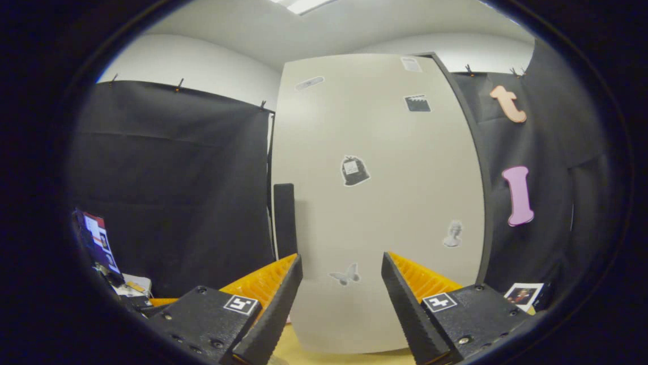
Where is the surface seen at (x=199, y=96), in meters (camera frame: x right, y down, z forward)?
(-0.826, -0.631, 0.844)

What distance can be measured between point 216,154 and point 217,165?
7.7 cm

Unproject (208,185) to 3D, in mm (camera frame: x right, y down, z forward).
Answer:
(-553, 14, 738)

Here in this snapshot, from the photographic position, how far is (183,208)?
62.6 cm

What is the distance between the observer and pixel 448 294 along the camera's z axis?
2.23 inches

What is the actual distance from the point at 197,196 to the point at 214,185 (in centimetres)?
10.8

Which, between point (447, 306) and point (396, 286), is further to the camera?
point (396, 286)

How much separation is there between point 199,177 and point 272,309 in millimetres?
879

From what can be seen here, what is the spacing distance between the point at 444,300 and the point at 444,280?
2.8cm

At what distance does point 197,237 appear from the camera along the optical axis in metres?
0.603

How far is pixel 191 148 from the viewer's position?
2.500 feet

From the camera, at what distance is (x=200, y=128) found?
823 mm

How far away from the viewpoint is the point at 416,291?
0.076 m

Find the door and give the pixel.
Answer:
(377,203)

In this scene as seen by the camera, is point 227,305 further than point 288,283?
No

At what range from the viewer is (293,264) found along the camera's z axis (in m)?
0.128

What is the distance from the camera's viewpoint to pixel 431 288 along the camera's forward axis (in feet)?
0.238
